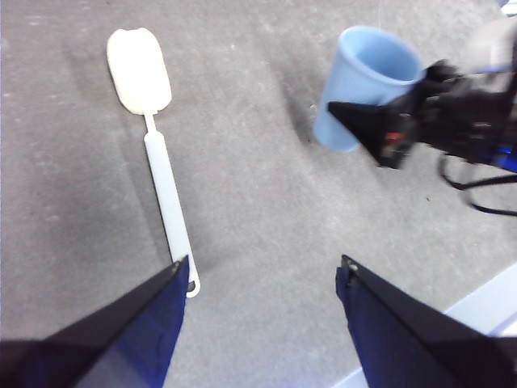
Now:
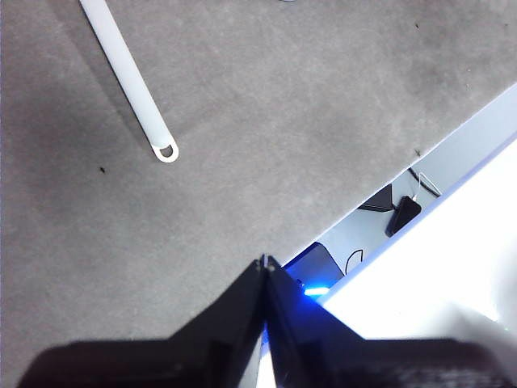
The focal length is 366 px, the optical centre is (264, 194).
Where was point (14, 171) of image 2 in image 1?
[50, 287]
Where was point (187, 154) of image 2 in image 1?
[207, 291]
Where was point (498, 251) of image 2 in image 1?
out of view
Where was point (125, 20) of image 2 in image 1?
[179, 167]
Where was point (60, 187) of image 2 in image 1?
[86, 308]
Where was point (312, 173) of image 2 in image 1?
[321, 326]
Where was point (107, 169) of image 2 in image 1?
hidden
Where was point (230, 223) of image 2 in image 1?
[235, 368]
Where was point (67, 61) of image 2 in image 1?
[123, 195]
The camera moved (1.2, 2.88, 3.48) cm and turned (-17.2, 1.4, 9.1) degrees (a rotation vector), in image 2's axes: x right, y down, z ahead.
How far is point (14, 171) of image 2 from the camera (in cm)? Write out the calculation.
Match in image 1: (50, 287)
Lens distortion: small
With the camera's turn undone = (50, 287) rotated by (17.2, -1.4, -9.1) degrees = (56, 208)
Parallax in x = 56 − 14 = 42 px
Pixels from centre = 56 − 264 = -208 px
Depth = (focal length × move right − pixels from centre × move ahead) ÷ parallax = (366 × 1.2 − (-208) × 3.48) ÷ 42 = (439.2 − (-723.84)) ÷ 42 = 1163.04 ÷ 42 = 27.7 cm
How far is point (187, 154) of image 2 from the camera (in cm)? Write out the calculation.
Match in image 1: (207, 291)
Lens distortion: small
With the camera's turn undone = (207, 291) rotated by (17.2, -1.4, -9.1) degrees = (207, 188)
Parallax in y = 188 − 154 = 34 px
Pixels from centre = 188 − 194 = -6 px
Depth = (focal length × move down − pixels from centre × move ahead) ÷ parallax = (366 × 2.88 − (-6) × 3.48) ÷ 34 = (1054.08 − (-20.88)) ÷ 34 = 1074.96 ÷ 34 = 31.6 cm
